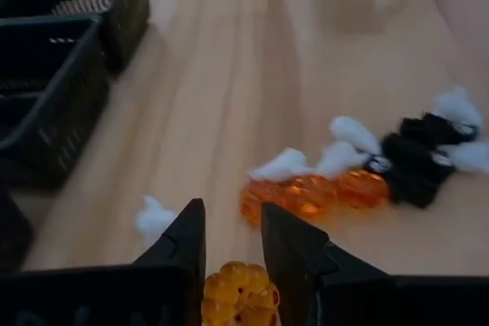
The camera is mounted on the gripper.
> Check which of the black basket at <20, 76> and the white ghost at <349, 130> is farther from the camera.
the black basket
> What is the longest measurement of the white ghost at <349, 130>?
approximately 1.0 inches
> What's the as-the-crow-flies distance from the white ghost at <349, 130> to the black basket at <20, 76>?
approximately 9.9 inches
